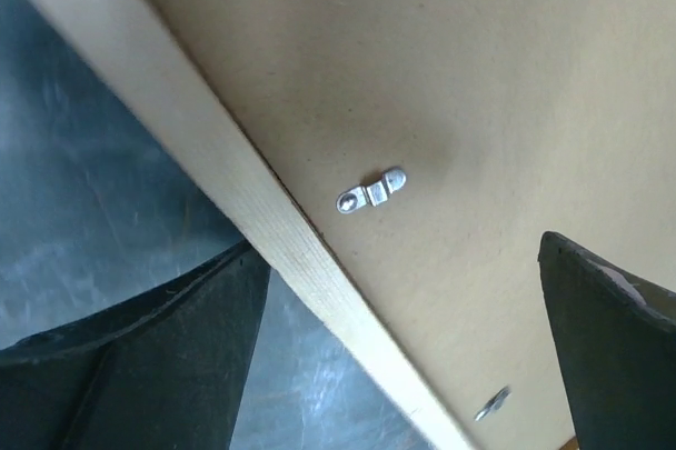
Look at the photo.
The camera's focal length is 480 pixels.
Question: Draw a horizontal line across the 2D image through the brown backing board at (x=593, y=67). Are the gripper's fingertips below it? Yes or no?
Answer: Yes.

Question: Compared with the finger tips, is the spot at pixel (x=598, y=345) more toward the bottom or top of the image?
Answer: Bottom.

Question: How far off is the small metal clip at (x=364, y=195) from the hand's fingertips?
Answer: 0.8 inches.

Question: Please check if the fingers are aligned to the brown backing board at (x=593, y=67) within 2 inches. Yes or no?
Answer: No.

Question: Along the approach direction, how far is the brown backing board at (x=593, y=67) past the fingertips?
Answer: 2.5 inches.

